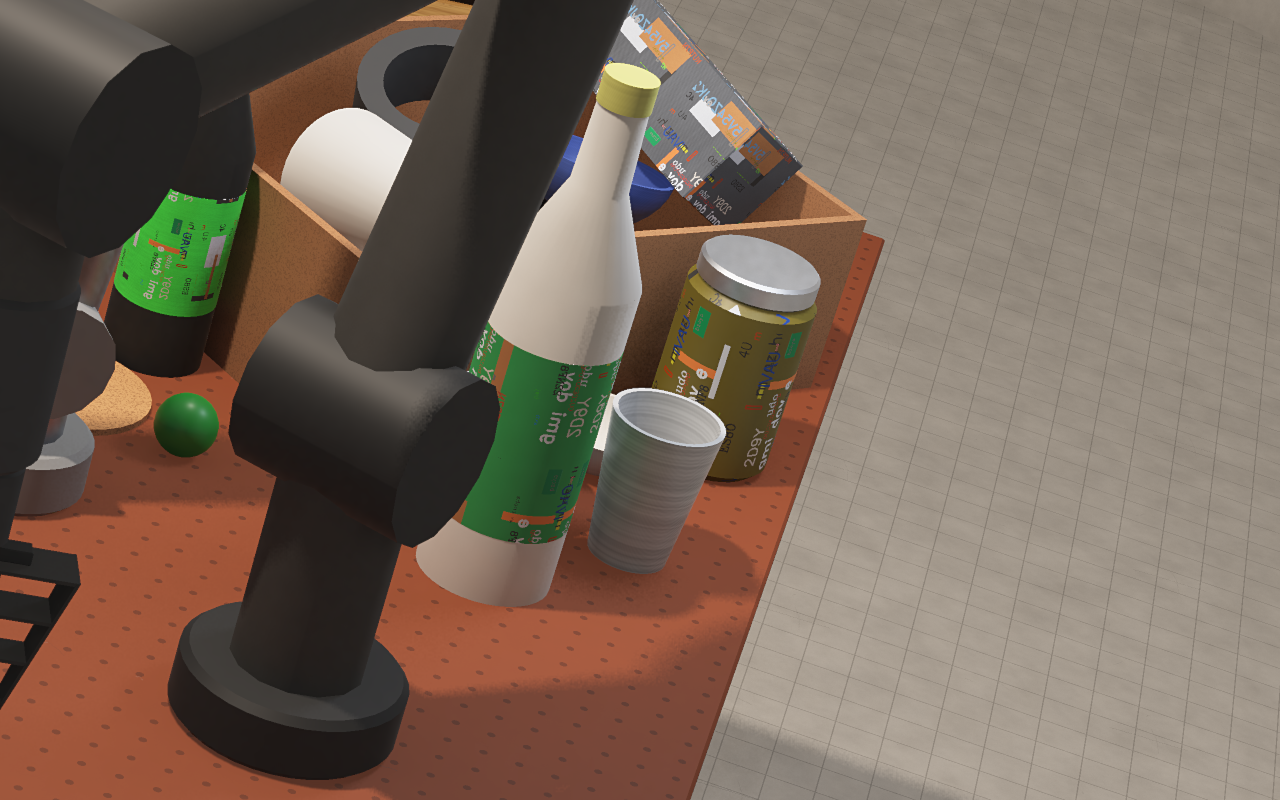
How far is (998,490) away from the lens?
13.163 feet

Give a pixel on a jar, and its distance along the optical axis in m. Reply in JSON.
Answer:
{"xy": [740, 343], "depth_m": 2.328}

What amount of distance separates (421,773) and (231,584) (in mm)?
180

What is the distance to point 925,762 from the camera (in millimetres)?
3470

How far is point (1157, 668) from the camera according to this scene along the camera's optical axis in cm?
375.8

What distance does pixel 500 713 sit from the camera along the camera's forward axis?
2061mm

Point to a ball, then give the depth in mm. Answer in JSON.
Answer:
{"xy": [186, 425], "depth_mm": 2191}

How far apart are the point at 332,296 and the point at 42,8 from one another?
728 millimetres

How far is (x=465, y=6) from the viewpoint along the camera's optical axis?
146.42 inches

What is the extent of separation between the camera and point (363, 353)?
188.9 cm

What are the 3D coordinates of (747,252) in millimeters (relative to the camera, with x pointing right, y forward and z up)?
(63, 2356, 87)

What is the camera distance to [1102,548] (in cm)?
395.9

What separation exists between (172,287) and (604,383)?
0.29 m

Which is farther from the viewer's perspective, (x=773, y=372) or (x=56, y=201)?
(x=773, y=372)

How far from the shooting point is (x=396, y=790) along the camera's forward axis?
1.97 meters

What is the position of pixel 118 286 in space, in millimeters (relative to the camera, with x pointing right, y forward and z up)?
(-298, 2283, 65)

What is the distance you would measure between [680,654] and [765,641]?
1.42 metres

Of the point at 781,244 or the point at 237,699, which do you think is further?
the point at 781,244

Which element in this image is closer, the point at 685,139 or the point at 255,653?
the point at 255,653
